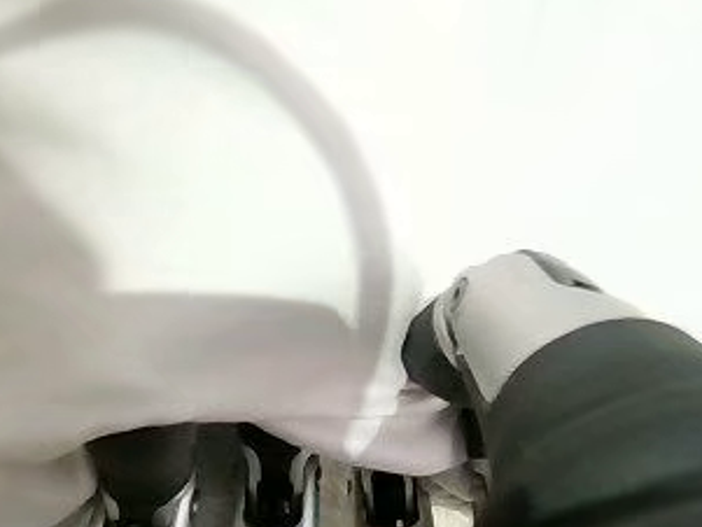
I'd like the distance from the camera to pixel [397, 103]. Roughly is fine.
About 0.10 m from the camera.
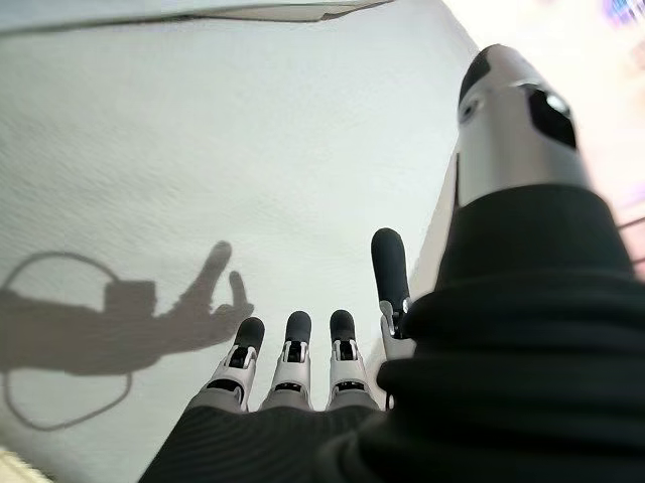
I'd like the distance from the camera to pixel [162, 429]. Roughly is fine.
About 0.26 m from the camera.
